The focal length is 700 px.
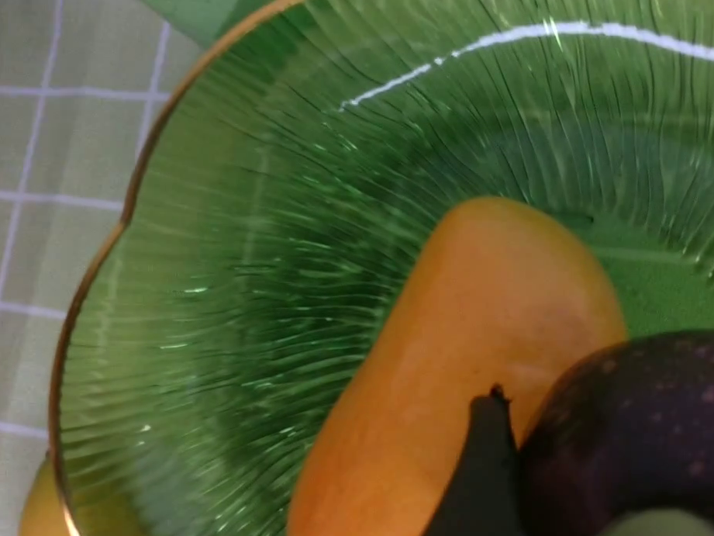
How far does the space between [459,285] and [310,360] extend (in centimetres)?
8.1

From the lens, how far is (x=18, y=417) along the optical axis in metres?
0.26

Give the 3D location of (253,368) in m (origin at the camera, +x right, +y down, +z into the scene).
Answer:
(-0.032, 0.031, 0.222)

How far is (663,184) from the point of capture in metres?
0.20

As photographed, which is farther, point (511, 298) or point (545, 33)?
point (545, 33)

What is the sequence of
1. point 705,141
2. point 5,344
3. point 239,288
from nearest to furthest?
1. point 705,141
2. point 239,288
3. point 5,344

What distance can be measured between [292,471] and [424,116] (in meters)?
0.12

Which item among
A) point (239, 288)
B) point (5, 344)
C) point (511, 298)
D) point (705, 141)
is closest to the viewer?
point (511, 298)

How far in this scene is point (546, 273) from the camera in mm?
150

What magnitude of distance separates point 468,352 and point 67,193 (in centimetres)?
19.1

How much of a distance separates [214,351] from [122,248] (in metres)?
0.04

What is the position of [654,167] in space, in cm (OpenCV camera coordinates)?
(8.5, -2.9, 19.6)

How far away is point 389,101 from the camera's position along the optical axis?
21.0 centimetres

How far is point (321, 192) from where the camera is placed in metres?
0.22

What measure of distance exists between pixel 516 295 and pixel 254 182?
0.10 meters

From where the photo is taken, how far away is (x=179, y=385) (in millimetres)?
218

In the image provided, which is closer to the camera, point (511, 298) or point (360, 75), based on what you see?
point (511, 298)

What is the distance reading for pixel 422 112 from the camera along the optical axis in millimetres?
211

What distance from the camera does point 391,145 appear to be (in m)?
0.22

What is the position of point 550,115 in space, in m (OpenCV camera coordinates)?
(0.057, -0.045, 0.202)

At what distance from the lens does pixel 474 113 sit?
0.21 meters

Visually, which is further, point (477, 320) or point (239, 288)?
point (239, 288)

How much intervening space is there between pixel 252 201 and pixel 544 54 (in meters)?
0.10
